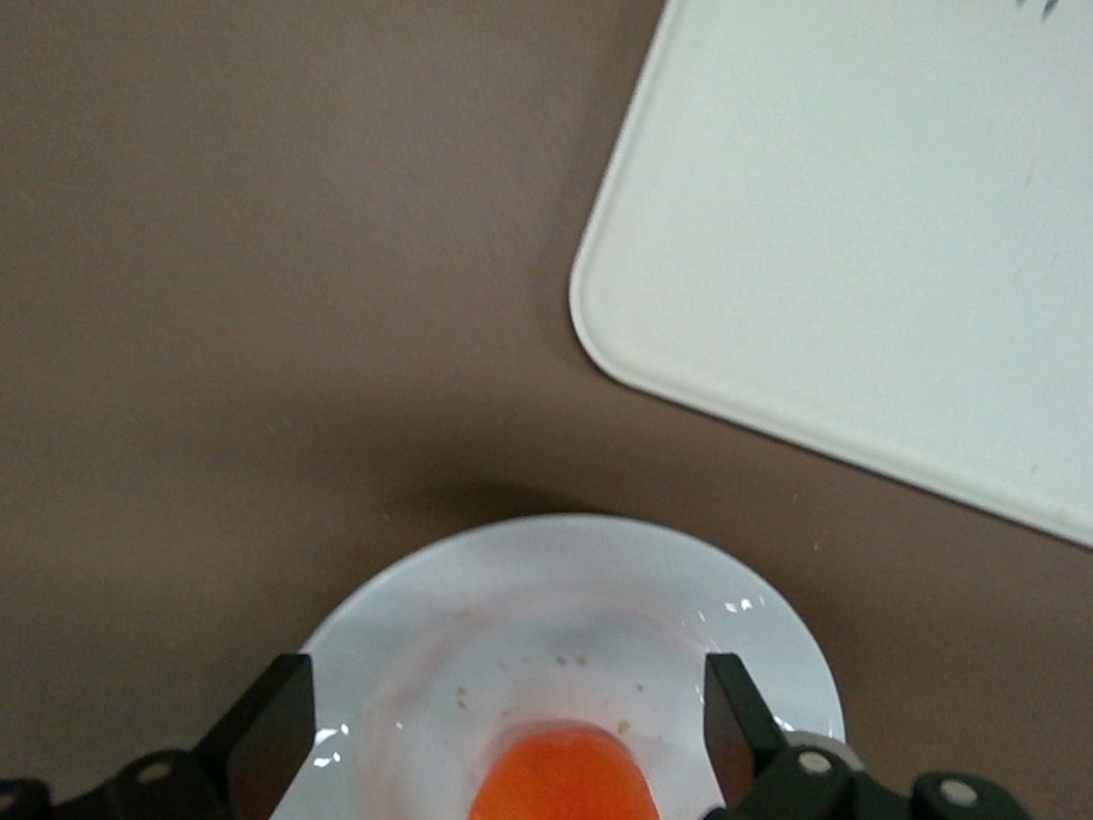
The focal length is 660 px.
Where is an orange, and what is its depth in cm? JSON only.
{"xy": [562, 774], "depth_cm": 24.4}
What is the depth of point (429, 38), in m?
0.229
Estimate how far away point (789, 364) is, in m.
0.263
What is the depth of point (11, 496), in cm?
24.0
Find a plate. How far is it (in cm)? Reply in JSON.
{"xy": [410, 614], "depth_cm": 25.4}
